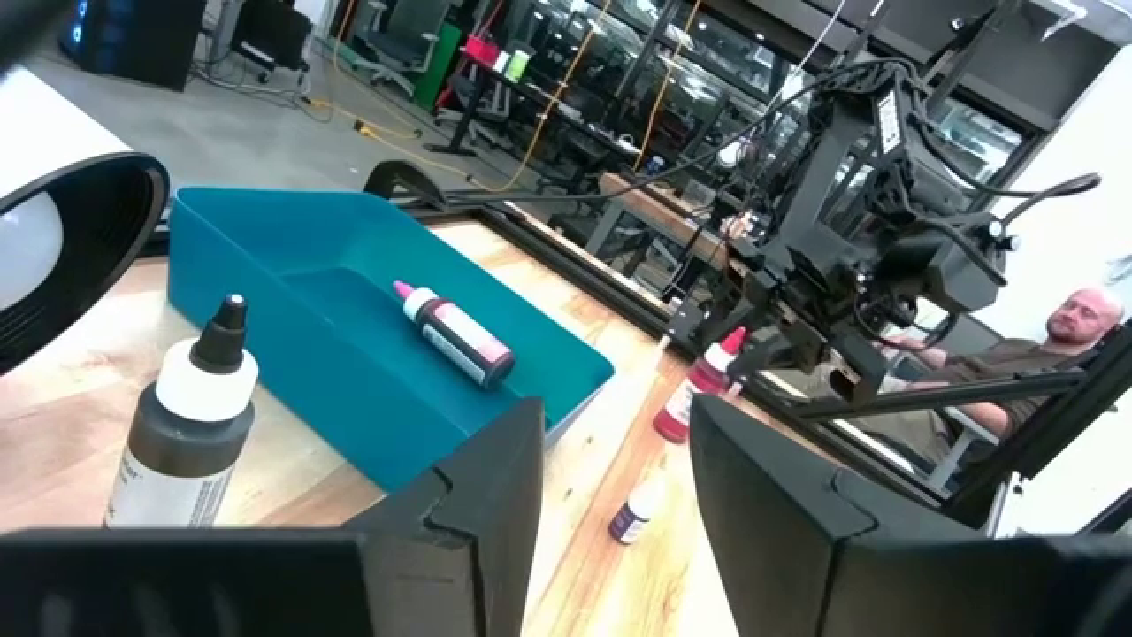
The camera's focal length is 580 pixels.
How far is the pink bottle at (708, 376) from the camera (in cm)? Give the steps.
Actual size ≈ 12.3 cm
Endpoints: (663, 436), (745, 330)
Apparent size = √((745 - 663)² + (436 - 330)²) = 134 px
Distance from the camera = focal length × actual size / apparent size = 580 × 12.3 / 134 = 53.2 cm
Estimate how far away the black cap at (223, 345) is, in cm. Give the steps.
Actual size ≈ 2.3 cm
Endpoints: (207, 371), (247, 308)
Apparent size = √((247 - 207)² + (371 - 308)²) = 75 px
Distance from the camera = focal length × actual size / apparent size = 580 × 2.3 / 75 = 17.8 cm
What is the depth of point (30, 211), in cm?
17.3
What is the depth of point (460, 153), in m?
4.03
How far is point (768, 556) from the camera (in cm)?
7.3
